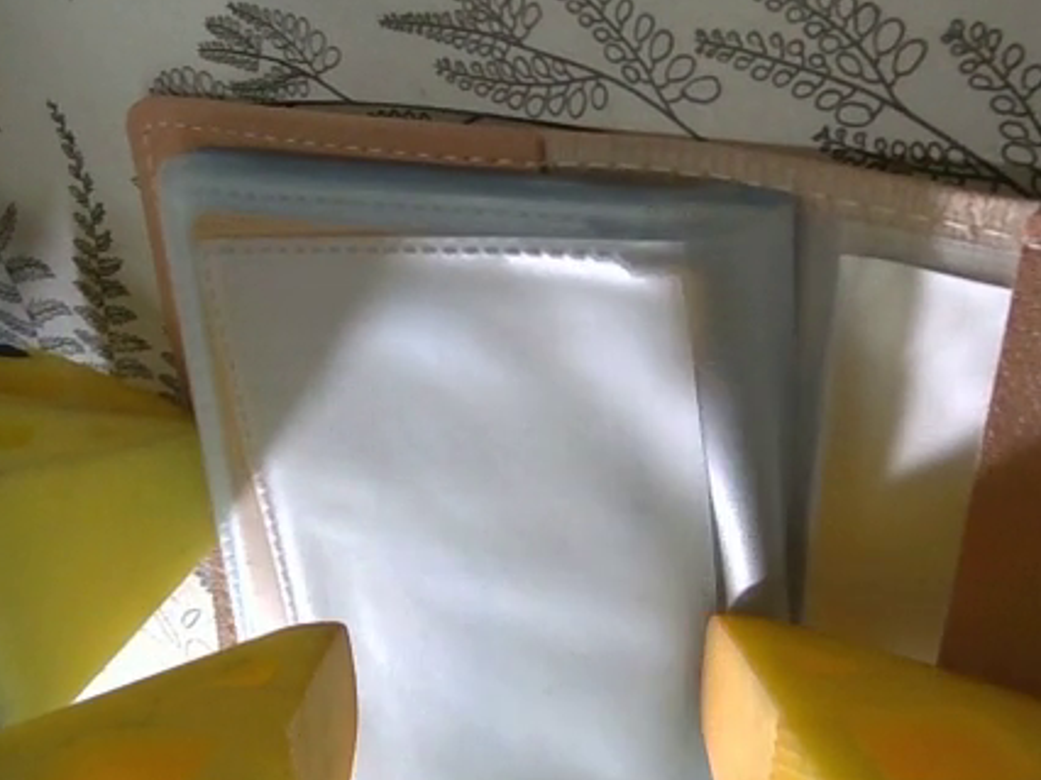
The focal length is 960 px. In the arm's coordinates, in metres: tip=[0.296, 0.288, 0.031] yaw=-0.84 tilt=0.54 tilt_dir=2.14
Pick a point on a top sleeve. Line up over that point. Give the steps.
Top sleeve: pixel (492, 473)
Spot straight below the gripper: (568, 621)
Offset right in the image ≈ -0.009 m
Offset up in the image ≈ 0.016 m
Image right, in the arm's axes = (cos(yaw), sin(yaw)) = (cos(-0.84), sin(-0.84)) = (0.667, -0.745)
Image up, in the arm's axes = (-sin(yaw), cos(yaw)) = (0.745, 0.667)
Move = offset right × image right + offset up × image up = -0.009 × (0.667, -0.745) + 0.016 × (0.745, 0.667) = (0.006, 0.017) m
New position = tip + move = (0.296, 0.288) + (0.006, 0.017) = (0.302, 0.305) m
Distance to move = √(0.006² + 0.017²) = 0.018 m
Already lined up (within 0.02 m)? 0.018 < 0.02, so yes
